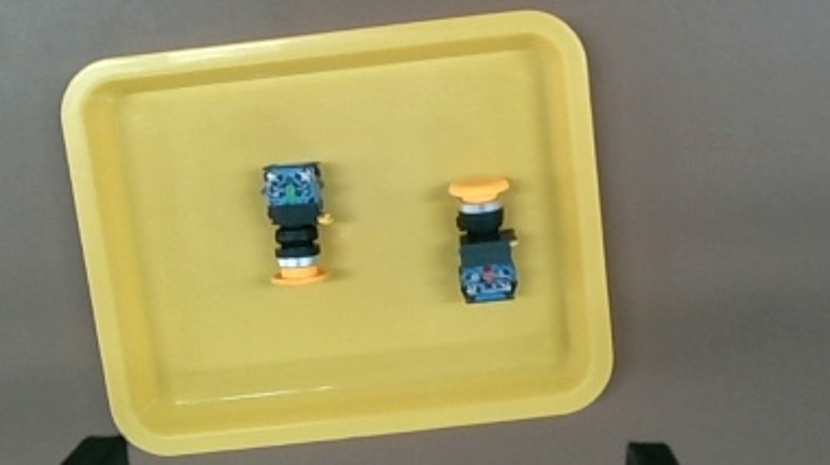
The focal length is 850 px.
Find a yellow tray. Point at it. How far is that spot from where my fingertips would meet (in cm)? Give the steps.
Where the fingertips would meet: pixel (386, 463), depth ≈ 16.4 cm
Yellow tray: pixel (221, 359), depth ≈ 58.4 cm
Forward = object depth − fingertip depth = 58.4 − 16.4 = 42.0 cm
Right of the fingertips ≈ -14.2 cm
Down from the fingertips ≈ 8.1 cm
Total distance = √(forward² + right² + down²) = √(42.0² + (-14.2)² + 8.1²) = 45.1 cm
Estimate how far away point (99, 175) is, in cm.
54.6
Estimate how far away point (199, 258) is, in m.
0.575
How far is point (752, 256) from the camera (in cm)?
57.3
